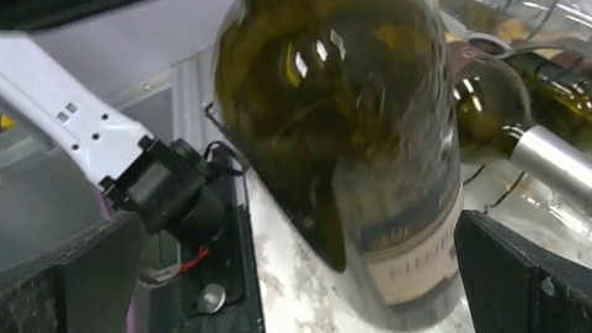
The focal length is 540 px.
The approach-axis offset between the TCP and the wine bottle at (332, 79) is 2.0cm.
